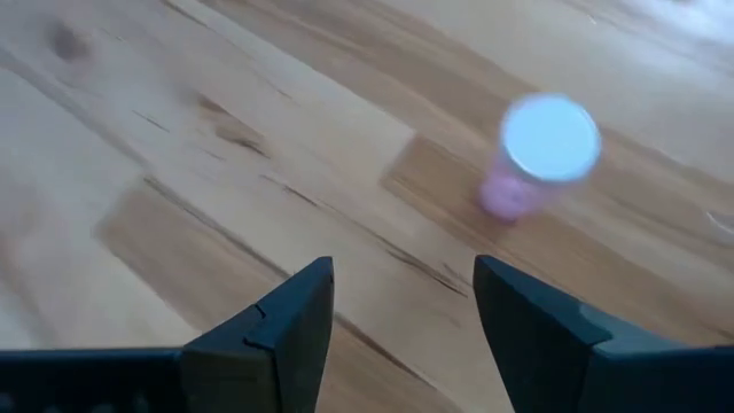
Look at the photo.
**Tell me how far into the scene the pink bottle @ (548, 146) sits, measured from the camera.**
approx. 10.5cm

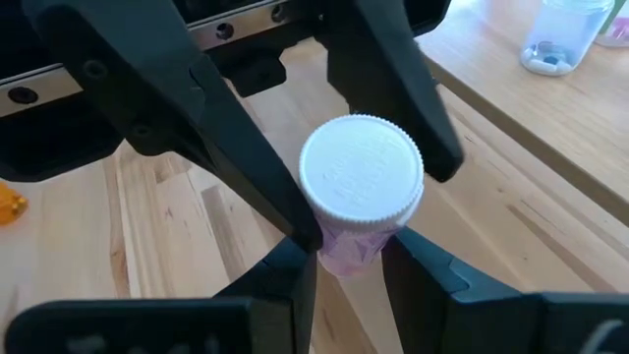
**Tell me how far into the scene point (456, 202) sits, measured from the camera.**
approx. 31.6cm

